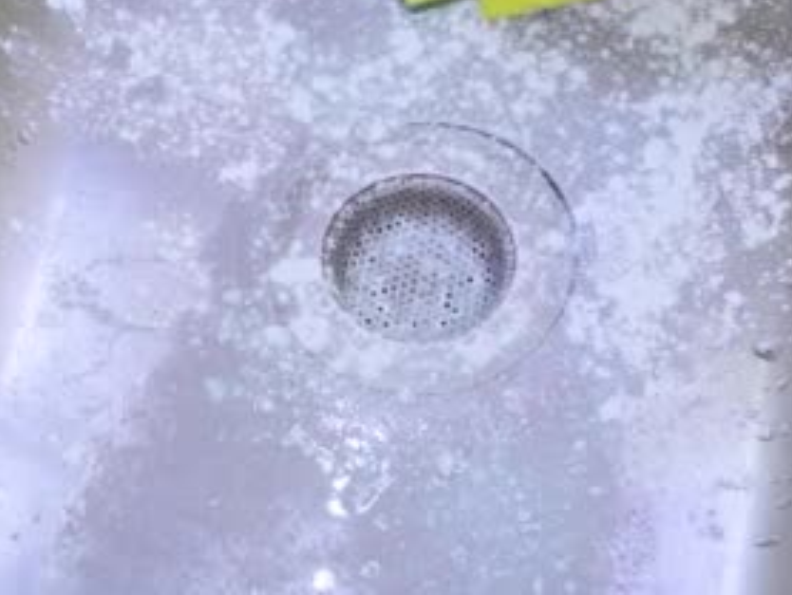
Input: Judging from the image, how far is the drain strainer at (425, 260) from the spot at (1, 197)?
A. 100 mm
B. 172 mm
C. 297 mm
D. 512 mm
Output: B
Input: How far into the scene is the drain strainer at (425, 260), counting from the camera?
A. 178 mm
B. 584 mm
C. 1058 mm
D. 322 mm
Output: C
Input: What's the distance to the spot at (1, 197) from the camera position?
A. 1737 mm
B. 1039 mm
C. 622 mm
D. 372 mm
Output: B
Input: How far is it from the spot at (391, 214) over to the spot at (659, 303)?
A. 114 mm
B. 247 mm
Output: A
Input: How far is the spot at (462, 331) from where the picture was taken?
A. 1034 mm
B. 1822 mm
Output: A
